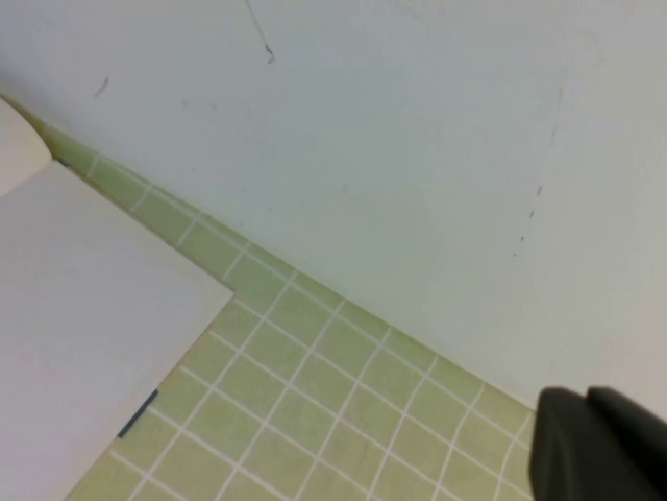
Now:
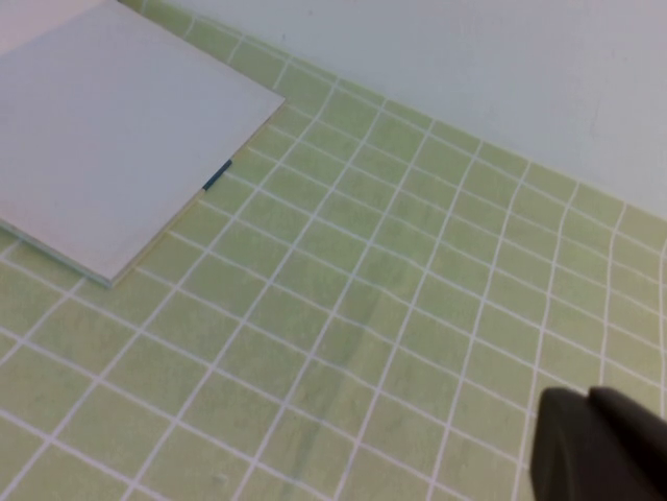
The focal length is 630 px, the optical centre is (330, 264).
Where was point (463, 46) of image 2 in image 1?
[426, 275]
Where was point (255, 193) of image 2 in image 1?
[178, 437]
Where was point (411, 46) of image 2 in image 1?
[373, 261]
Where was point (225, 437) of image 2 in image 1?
out of view
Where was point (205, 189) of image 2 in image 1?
[121, 436]
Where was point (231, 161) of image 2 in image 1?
[158, 391]
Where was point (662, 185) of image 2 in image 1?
hidden
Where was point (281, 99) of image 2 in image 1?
[230, 294]
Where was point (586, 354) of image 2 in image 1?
out of view
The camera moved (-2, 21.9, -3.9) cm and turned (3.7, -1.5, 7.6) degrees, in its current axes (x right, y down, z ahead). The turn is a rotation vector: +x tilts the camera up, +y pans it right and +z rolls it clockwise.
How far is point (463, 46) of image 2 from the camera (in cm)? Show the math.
Match in image 1: (426, 275)
Lens distortion: small
Without the rotation = (426, 275) rotated by (-3.7, 1.5, -7.6) degrees = (446, 302)
Shift in y = 302 − 46 = 256 px
Pixels from centre = 302 − 264 = 38 px
Depth = (focal length × move down − pixels from centre × move ahead) ÷ shift = (630 × 21.9 − 38 × (-3.9)) ÷ 256 = (13797 − (-148.2)) ÷ 256 = 13945.2 ÷ 256 = 54.5 cm
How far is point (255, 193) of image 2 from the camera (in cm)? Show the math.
Match in image 1: (178, 437)
Lens distortion: small
Without the rotation = (178, 437) rotated by (-3.7, 1.5, -7.6) degrees = (220, 498)
Shift in y = 498 − 193 = 305 px
Pixels from centre = 498 − 264 = 234 px
Depth = (focal length × move down − pixels from centre × move ahead) ÷ shift = (630 × 21.9 − 234 × (-3.9)) ÷ 305 = (13797 − (-912.6)) ÷ 305 = 14709.6 ÷ 305 = 48.2 cm
